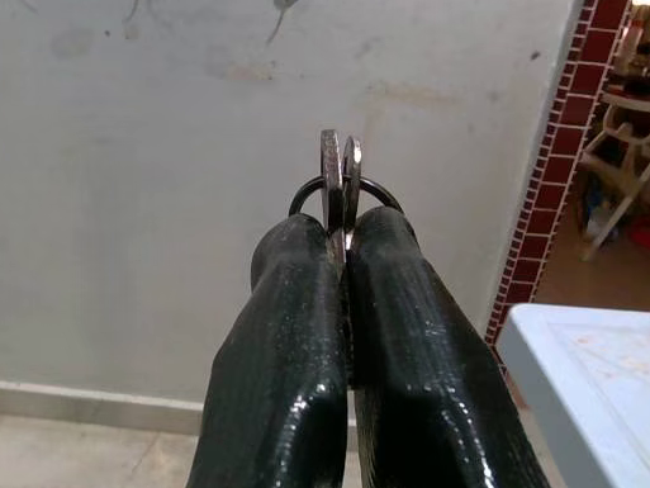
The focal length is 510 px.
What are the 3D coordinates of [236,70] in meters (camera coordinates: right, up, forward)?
(-0.150, 0.293, 0.842)

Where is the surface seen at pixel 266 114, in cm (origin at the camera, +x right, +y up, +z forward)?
(-10.2, 22.4, 87.2)

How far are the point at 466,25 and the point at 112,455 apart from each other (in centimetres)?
109.0

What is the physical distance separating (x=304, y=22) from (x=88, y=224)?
1.800 ft

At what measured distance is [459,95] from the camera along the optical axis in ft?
2.808

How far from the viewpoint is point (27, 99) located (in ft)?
2.817

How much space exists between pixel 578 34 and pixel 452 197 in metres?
0.322

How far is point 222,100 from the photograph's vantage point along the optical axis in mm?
863

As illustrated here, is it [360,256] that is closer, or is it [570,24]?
[360,256]

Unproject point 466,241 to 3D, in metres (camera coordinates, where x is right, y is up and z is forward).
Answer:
(0.263, 0.006, 0.964)

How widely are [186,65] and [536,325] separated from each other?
26.79 inches

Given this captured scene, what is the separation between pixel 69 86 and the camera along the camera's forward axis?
2.791 feet

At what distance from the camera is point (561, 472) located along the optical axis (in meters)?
0.351

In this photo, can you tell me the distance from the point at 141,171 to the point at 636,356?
79.2 cm

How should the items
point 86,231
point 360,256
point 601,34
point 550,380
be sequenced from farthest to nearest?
point 86,231
point 601,34
point 550,380
point 360,256

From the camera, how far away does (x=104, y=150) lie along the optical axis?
0.895m

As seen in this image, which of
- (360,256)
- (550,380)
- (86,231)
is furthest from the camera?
(86,231)

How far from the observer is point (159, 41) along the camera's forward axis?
32.43 inches

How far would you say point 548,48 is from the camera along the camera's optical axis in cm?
82.3

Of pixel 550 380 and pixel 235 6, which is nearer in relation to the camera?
pixel 550 380

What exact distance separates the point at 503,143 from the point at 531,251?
205mm

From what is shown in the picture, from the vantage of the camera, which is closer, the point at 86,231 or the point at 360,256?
the point at 360,256

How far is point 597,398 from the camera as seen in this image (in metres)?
0.375
